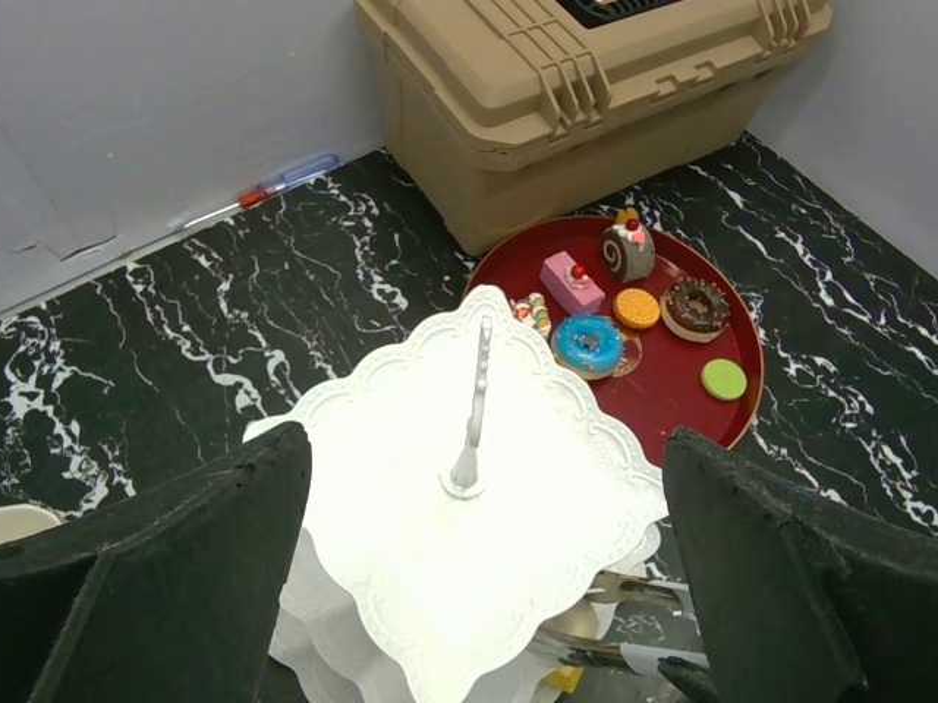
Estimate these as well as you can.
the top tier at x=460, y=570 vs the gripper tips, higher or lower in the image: Lower
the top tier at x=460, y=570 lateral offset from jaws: Left by 1.2 centimetres
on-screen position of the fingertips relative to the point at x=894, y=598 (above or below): Above
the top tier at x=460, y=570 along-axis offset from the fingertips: 2.0 centimetres
